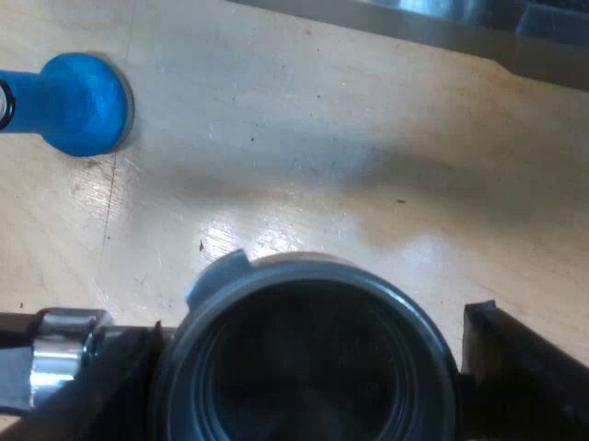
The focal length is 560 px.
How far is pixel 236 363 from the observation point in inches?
4.92

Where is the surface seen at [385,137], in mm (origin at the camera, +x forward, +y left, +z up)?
(258, -38, 43)

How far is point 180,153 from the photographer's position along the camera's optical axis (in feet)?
0.926

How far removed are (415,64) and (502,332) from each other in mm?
176

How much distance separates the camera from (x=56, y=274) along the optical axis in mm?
311

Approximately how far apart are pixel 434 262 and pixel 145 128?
0.157 m

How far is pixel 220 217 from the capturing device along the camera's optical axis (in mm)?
283

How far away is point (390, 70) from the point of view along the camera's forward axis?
0.827ft

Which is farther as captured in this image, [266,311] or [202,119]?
[202,119]

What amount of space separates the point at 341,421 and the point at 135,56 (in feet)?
0.717

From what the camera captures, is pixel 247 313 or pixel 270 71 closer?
pixel 247 313

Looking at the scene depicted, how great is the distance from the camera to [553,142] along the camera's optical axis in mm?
242

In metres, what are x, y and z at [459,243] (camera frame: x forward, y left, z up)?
(0.258, -0.072, -0.006)

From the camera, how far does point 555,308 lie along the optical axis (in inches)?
9.99

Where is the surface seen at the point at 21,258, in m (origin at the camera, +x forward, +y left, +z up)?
(0.314, 0.156, -0.016)

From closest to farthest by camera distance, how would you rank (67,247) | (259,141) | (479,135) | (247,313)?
(247,313) → (479,135) → (259,141) → (67,247)

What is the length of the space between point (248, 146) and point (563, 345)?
173 mm

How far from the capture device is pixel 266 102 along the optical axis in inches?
10.54

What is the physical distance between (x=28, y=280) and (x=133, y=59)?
13.8 cm

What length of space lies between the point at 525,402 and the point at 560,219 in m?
0.177

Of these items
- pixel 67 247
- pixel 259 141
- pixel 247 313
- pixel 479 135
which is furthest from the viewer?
pixel 67 247

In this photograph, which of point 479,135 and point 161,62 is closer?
point 479,135

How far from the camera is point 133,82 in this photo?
0.922 feet
